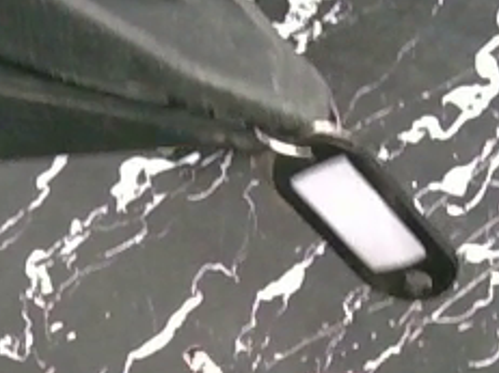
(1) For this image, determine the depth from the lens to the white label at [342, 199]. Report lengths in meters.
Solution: 0.168 m
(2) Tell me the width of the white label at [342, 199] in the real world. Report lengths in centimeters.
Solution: 1.2 cm
